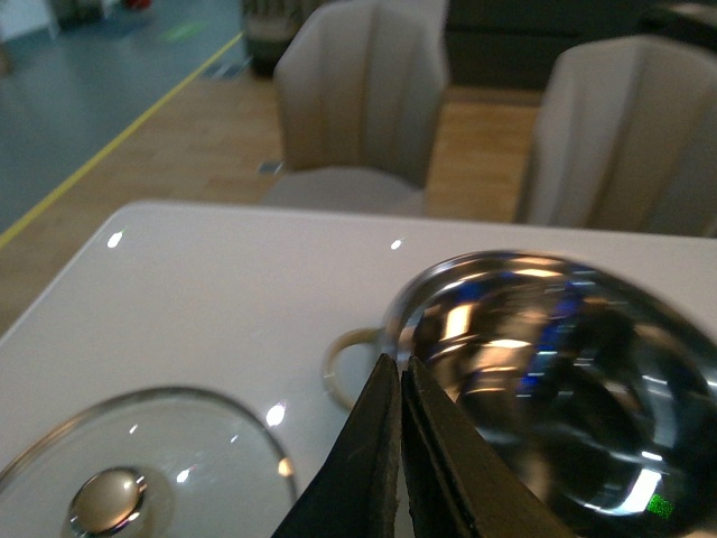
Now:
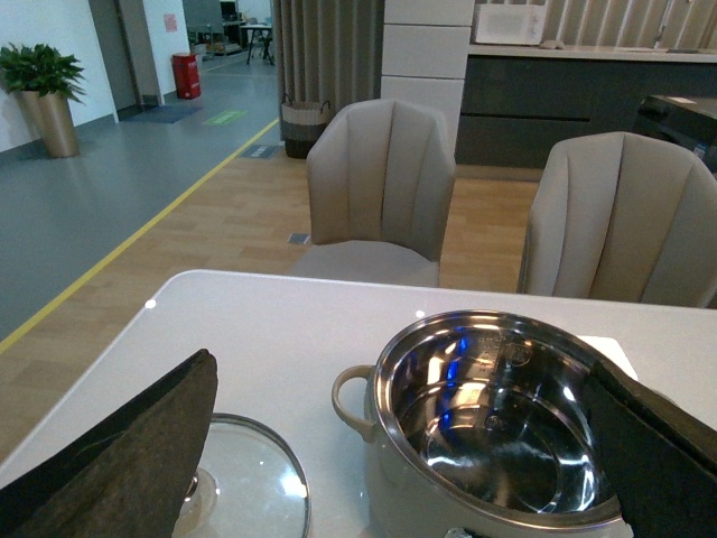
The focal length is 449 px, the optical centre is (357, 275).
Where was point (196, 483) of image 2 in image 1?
[143, 493]
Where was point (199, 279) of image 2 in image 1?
[150, 215]
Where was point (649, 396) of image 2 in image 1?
on the gripper
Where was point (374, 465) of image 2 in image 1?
hidden
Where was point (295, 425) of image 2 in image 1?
[273, 395]
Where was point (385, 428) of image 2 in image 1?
hidden
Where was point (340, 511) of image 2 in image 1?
hidden
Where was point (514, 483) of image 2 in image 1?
[550, 466]
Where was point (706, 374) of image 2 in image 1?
out of view
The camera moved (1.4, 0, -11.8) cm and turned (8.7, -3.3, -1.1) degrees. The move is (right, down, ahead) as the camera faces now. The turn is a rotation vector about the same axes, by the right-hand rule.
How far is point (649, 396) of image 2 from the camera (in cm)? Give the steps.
Same point in image 1: it moves with the camera, so can't triangulate
Depth by eye ≈ 8.4 cm
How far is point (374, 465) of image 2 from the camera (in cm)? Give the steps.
Same point in image 1: hidden, so can't triangulate
Depth by eye ≈ 38.6 cm
